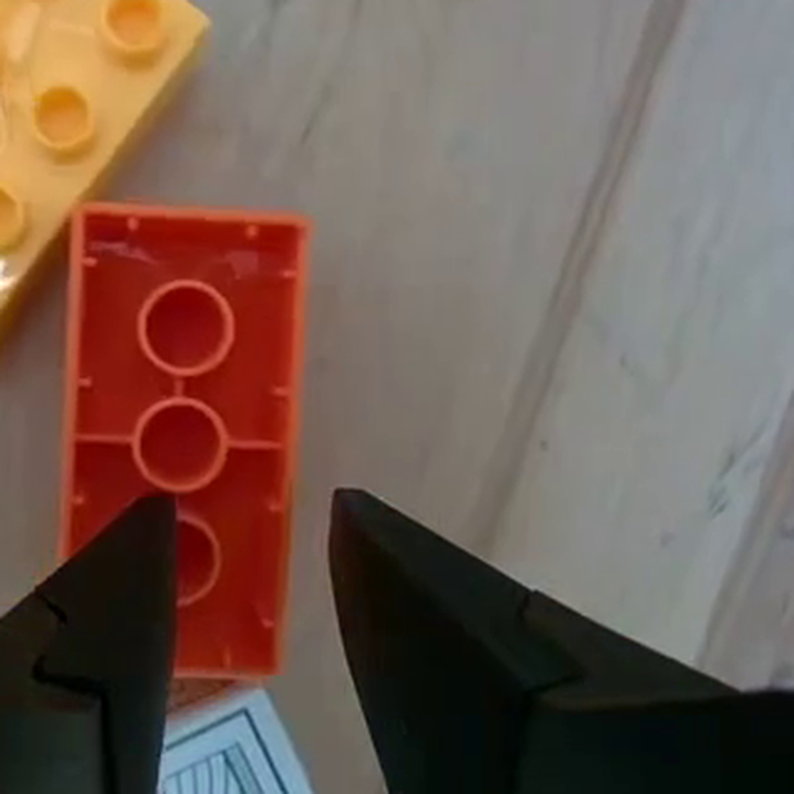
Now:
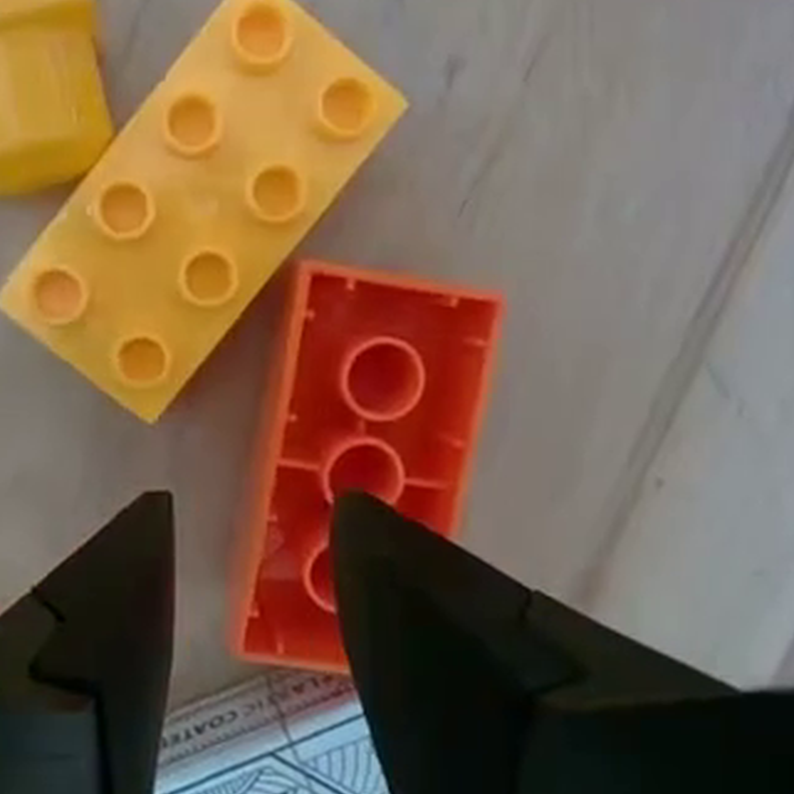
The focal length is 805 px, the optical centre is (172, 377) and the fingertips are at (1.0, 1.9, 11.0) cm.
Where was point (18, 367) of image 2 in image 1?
out of view
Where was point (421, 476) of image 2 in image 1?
[248, 436]
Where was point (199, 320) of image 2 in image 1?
out of view
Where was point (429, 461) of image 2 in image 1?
[259, 420]
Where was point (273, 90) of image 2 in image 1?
[53, 5]
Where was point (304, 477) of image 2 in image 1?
[109, 449]
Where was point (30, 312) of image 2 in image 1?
out of view
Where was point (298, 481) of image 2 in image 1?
[102, 454]
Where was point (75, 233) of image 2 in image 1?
out of view
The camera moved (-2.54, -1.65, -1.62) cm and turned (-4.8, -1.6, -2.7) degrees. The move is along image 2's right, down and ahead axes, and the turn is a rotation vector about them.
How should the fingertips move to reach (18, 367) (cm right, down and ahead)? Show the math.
Match in image 1: out of view, so can't triangulate
Depth ≈ 14.4 cm
Right of the camera = (x − centre x) × depth / focal length = (18 − 172) × 14.4 / 805 = -2.8 cm
Down from the camera = (y − centre y) × depth / focal length = (367 − 377) × 14.4 / 805 = -0.2 cm
Offset = (right, down, depth) − fingertips = (-2.8, -0.2, 14.4) − (1.0, 1.9, 11.0) = (-3.8, -2.1, 3.4) cm
If I closed now, would that point be between the fingertips? no
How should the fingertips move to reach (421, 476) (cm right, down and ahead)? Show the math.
Match in image 1: (248, 436)
Lens distortion: small
Corrected for the turn = (248, 436) rotated by (4.8, 1.6, 2.7) degrees = (269, 373)
Disparity in x = 269 − 421 = -152 px
Pixels from centre = 269 − 172 = 97 px
Depth = (focal length × move right − pixels from centre × move ahead) / disparity = (805 × (-2.54) − 97 × (-1.62)) / (-152) = (-2044.7 − (-157.14)) / (-152) = -1887.56 / (-152) = 12.4 cm
Right of the camera = (x − centre x) × depth / focal length = (421 − 172) × 12.4 / 805 = 3.8 cm
Down from the camera = (y − centre y) × depth / focal length = (476 − 377) × 12.4 / 805 = 1.5 cm
Offset = (right, down, depth) − fingertips = (3.8, 1.5, 12.4) − (1.0, 1.9, 11.0) = (2.8, -0.4, 1.4) cm
If I closed now, would that point be between the fingertips? maybe
